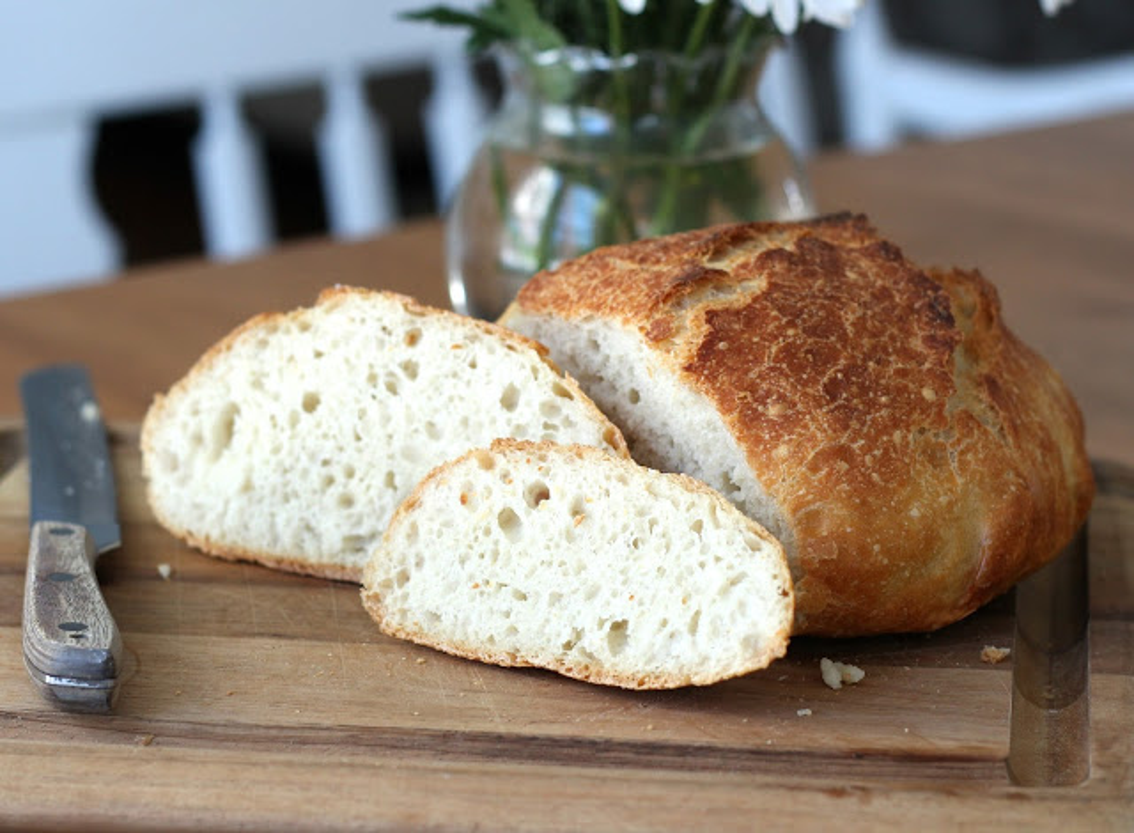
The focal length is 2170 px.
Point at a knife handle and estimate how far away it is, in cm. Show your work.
Pixel: (68, 621)
Edge pixels: (50, 521), (84, 709)
Size in pixels = √((84 − 50)² + (709 − 521)²) = 191 px
Real size ≈ 6.5 cm
Depth = focal length × real size / size in pixels = 2170 × 6.5 / 191 = 73.8 cm
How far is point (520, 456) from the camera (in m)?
0.757
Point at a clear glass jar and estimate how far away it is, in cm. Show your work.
Pixel: (613, 163)
Edge pixels: (447, 220), (762, 114)
Size in pixels = √((762 − 447)² + (220 − 114)²) = 332 px
Real size ≈ 14.0 cm
Depth = focal length × real size / size in pixels = 2170 × 14.0 / 332 = 91.5 cm
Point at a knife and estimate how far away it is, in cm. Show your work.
Pixel: (69, 543)
Edge pixels: (62, 365), (77, 709)
Size in pixels = √((77 − 62)² + (709 − 365)²) = 344 px
Real size ≈ 12.9 cm
Depth = focal length × real size / size in pixels = 2170 × 12.9 / 344 = 81.4 cm
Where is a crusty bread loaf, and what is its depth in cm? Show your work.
Pixel: (831, 406)
Edge pixels: (560, 268), (1071, 534)
Size in pixels = √((1071 − 560)² + (534 − 268)²) = 576 px
Real size ≈ 20.5 cm
Depth = focal length × real size / size in pixels = 2170 × 20.5 / 576 = 77.2 cm
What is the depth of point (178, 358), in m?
1.091
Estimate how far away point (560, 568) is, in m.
0.751
